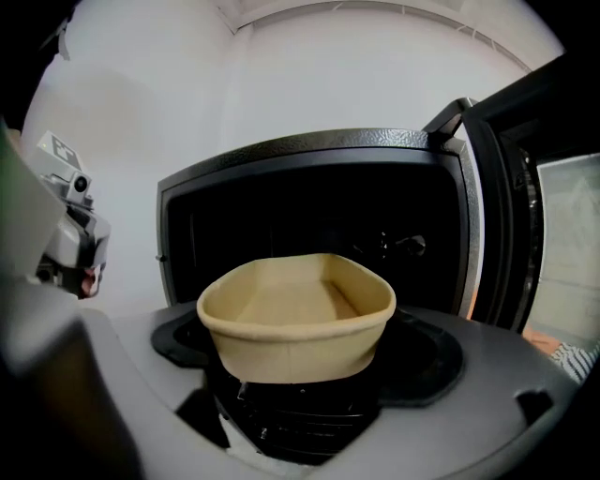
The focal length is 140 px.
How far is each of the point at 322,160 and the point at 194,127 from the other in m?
0.761

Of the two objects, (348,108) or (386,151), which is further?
(348,108)

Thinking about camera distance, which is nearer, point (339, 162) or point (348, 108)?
point (339, 162)

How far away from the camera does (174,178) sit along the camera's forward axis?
0.141 m

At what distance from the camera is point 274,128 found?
1.524 ft

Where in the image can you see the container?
(295, 314)

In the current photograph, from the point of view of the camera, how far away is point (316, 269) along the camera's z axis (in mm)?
197

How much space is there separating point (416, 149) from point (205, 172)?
0.203m

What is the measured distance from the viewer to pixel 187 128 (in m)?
0.428

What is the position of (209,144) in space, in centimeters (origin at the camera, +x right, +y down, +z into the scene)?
(-40.7, -41.1, 50.8)

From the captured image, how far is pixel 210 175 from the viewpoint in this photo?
127 mm

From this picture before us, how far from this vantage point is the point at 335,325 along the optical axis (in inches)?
1.98

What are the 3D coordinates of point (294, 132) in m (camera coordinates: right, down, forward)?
(-0.018, -0.378, 0.450)

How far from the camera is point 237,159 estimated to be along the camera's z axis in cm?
11.9

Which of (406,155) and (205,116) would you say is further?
(205,116)

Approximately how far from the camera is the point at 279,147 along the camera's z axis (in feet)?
0.361

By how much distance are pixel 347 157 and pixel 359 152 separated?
1.1cm

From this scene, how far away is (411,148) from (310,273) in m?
0.183
